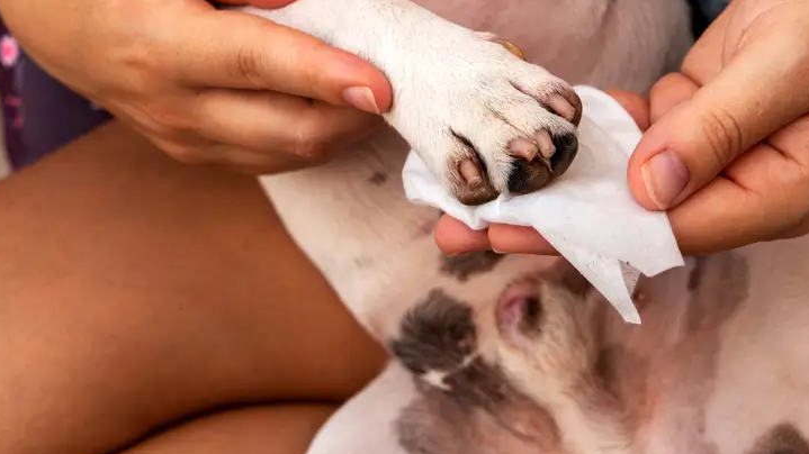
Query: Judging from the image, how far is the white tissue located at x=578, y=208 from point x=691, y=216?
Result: 3.8 centimeters
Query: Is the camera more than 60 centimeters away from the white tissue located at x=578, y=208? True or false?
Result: false
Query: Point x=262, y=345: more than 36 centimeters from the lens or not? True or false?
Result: true
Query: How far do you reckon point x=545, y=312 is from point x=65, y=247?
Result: 20.9 centimeters
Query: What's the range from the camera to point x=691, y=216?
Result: 44.9 centimeters
